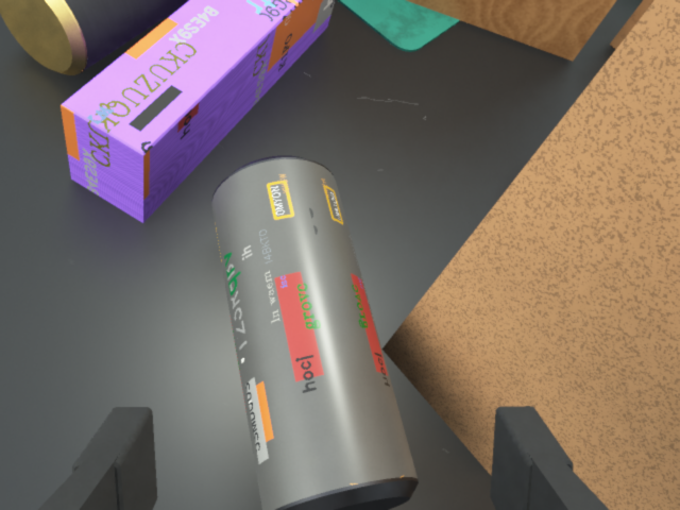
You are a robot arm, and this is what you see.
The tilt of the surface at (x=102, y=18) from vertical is 23°.
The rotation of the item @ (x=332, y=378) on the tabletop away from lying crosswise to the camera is 76°.
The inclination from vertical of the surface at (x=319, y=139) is 90°.
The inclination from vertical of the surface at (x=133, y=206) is 0°.
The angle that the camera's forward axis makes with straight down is 34°.
